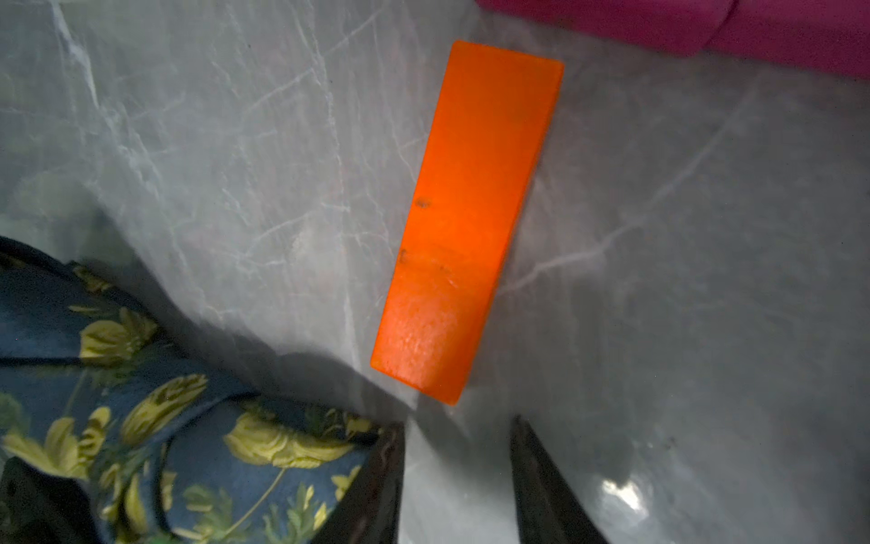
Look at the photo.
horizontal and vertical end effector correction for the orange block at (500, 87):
Right 13 mm, then up 91 mm.
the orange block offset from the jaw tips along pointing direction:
23 mm.
